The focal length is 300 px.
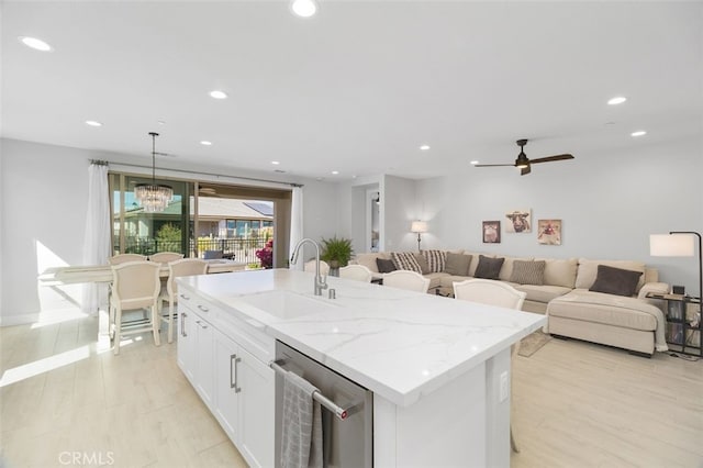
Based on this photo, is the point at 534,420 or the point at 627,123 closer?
the point at 534,420

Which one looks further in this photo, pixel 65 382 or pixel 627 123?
pixel 627 123

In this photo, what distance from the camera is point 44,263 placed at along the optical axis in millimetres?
4418

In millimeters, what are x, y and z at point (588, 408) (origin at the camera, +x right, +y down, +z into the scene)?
(1788, 1315, 2281)

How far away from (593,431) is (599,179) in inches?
163

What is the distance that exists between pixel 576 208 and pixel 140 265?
6.33 metres

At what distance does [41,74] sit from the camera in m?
2.34

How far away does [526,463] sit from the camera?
1744 millimetres

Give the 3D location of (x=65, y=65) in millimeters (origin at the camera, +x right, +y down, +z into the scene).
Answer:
(-2110, -1243, 2227)

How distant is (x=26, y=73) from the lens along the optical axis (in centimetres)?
232

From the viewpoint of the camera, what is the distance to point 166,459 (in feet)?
5.77

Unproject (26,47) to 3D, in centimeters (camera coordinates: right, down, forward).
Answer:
(-215, -123, 200)

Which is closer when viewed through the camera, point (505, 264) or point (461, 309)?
point (461, 309)

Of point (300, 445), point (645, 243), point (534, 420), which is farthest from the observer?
point (645, 243)

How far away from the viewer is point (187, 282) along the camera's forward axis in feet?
8.10

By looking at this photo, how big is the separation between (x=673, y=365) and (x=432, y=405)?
370 centimetres

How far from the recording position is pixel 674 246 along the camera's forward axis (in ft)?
10.9

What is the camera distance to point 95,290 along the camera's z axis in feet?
15.6

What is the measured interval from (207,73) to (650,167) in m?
5.72

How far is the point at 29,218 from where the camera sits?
4.31 m

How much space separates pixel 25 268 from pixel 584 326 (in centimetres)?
749

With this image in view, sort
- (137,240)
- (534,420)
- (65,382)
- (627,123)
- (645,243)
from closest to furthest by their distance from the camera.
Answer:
(534,420)
(65,382)
(627,123)
(645,243)
(137,240)

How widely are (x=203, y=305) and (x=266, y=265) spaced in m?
6.53
